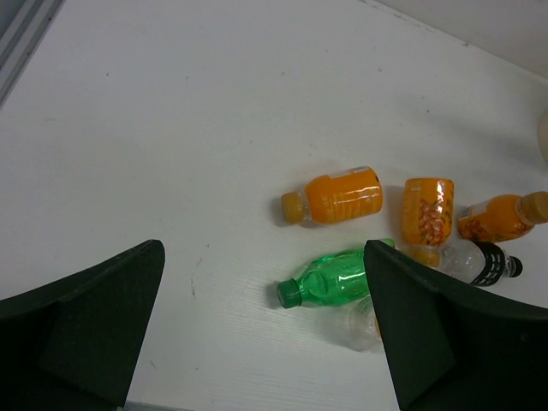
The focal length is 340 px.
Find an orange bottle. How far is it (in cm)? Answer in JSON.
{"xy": [339, 195], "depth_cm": 38.9}
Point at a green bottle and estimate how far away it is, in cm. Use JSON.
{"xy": [334, 279], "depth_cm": 37.8}
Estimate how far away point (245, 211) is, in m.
0.418
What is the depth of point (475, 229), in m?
0.478
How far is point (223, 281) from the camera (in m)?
0.386
